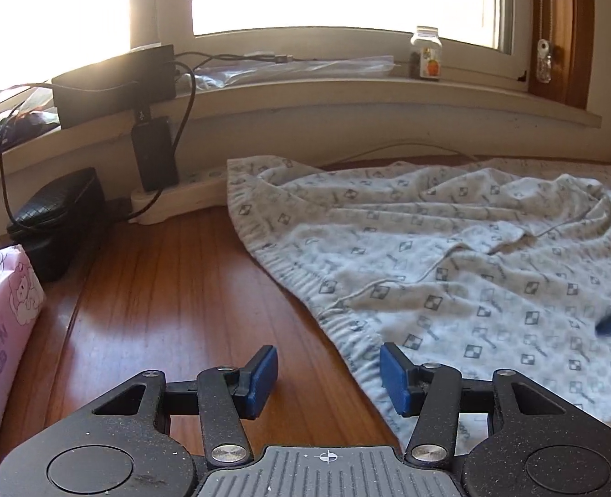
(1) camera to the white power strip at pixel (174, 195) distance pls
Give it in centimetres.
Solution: From the viewpoint of this photo, the white power strip at pixel (174, 195) is 31.2 centimeters away.
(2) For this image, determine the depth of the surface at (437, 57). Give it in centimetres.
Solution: The distance from the camera to the surface at (437, 57) is 41.6 centimeters.
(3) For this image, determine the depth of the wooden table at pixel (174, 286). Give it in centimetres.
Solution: Measured from the camera, the wooden table at pixel (174, 286) is 23.4 centimeters away.
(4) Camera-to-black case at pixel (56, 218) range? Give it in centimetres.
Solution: The camera is separated from the black case at pixel (56, 218) by 23.8 centimeters.
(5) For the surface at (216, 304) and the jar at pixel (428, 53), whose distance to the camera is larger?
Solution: From the camera's viewpoint, the farther of the surface at (216, 304) and the jar at pixel (428, 53) is the jar at pixel (428, 53).
